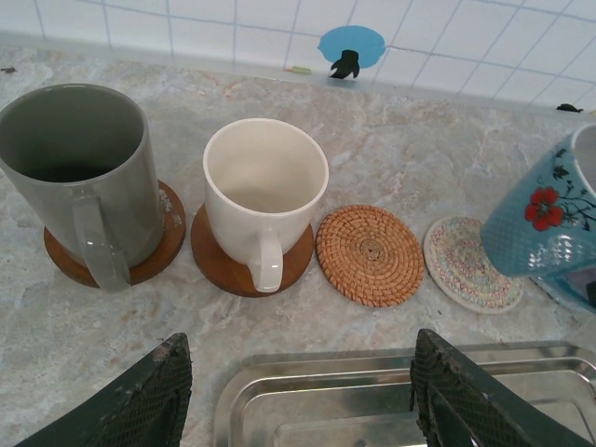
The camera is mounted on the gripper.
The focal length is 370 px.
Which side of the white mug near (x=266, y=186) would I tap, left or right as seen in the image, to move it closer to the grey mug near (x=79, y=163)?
right

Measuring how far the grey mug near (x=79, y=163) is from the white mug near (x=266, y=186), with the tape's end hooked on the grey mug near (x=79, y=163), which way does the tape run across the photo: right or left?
right

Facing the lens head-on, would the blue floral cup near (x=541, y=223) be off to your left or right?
left

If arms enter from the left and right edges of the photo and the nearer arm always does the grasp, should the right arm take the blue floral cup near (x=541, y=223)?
yes

